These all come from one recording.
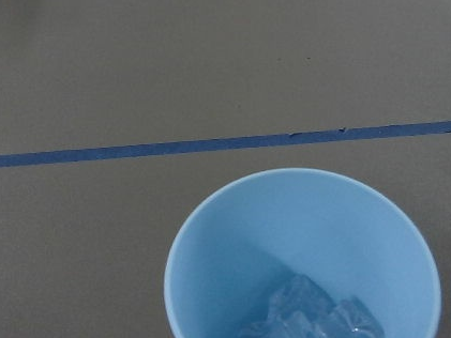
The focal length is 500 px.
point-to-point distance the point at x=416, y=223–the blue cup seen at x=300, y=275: 91 millimeters
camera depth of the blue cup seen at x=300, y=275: 195 millimeters
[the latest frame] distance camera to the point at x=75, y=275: 247 millimeters
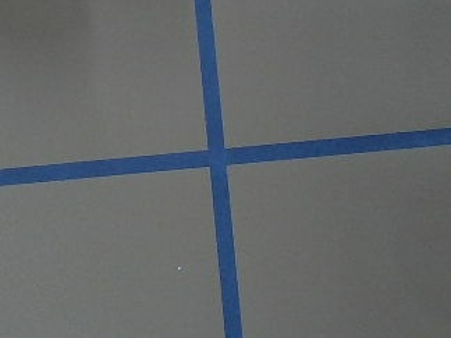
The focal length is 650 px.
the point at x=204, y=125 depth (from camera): 386 millimeters
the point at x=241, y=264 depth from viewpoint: 385 millimeters
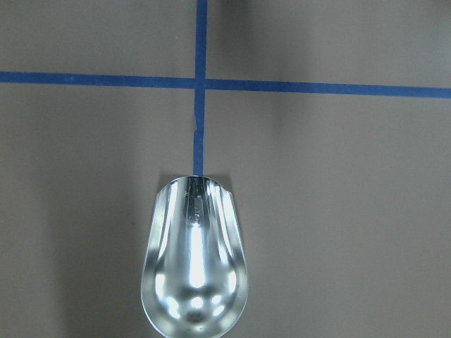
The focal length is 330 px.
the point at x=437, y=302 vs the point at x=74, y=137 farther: The point at x=437, y=302
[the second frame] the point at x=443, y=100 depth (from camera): 387 millimeters
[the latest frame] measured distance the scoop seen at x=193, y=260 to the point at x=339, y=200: 161 millimeters
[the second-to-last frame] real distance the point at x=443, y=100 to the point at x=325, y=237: 107 millimeters
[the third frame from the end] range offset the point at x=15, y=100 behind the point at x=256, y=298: 146 millimeters
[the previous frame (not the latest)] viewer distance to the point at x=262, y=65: 386 millimeters
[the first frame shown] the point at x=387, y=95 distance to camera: 320 millimeters
